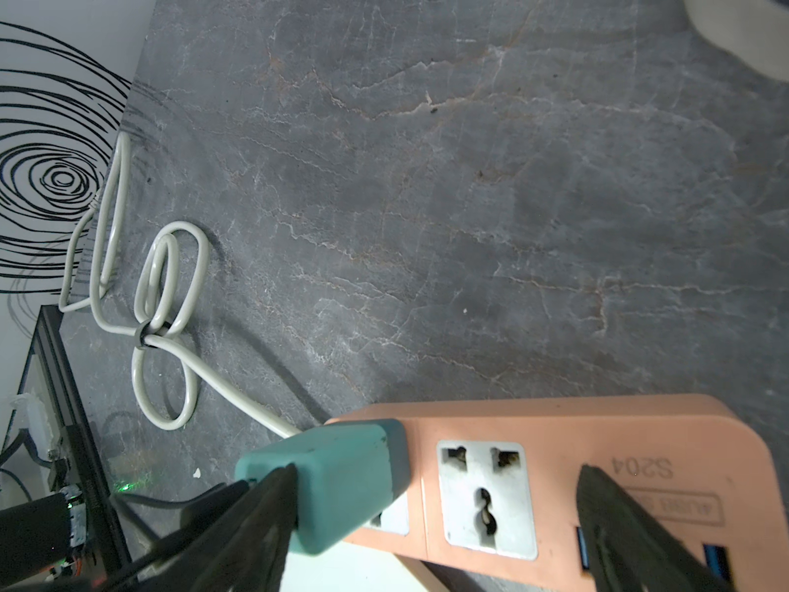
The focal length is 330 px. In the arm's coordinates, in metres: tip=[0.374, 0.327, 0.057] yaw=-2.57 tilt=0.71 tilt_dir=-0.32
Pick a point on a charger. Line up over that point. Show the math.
Charger: pixel (334, 487)
Going straight down, the gripper lands at: (476, 452)
Error right in the picture ≈ -0.030 m
Error up in the picture ≈ -0.004 m
Picture right, in the arm's axes = (cos(yaw), sin(yaw)) = (cos(-2.57), sin(-2.57)) = (-0.841, -0.541)
Picture up, in the arm's axes = (-sin(yaw), cos(yaw)) = (0.541, -0.841)
Move = error right * picture right + error up * picture up = -0.030 * (-0.841, -0.541) + (-0.004) * (0.541, -0.841) = (0.023, 0.020) m
Goal = tip + move = (0.374, 0.327) + (0.023, 0.020) = (0.397, 0.347) m
Distance to move = sqrt(0.023^2 + 0.020^2) = 0.030 m
Already lined up (within 0.02 m)? 0.030 >= 0.02, so no
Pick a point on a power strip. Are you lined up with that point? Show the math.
Power strip: pixel (616, 430)
Going straight down, the gripper lands at: (476, 452)
Error right in the picture ≈ 0.045 m
Error up in the picture ≈ 0.014 m
Picture right, in the arm's axes = (cos(yaw), sin(yaw)) = (cos(-2.57), sin(-2.57)) = (-0.841, -0.541)
Picture up, in the arm's axes = (-sin(yaw), cos(yaw)) = (0.541, -0.841)
Move = error right * picture right + error up * picture up = 0.045 * (-0.841, -0.541) + 0.014 * (0.541, -0.841) = (-0.030, -0.036) m
Goal = tip + move = (0.374, 0.327) + (-0.030, -0.036) = (0.344, 0.291) m
Distance to move = sqrt((-0.030)^2 + (-0.036)^2) = 0.047 m
Lined up (within 0.02 m)? 0.047 >= 0.02, so no
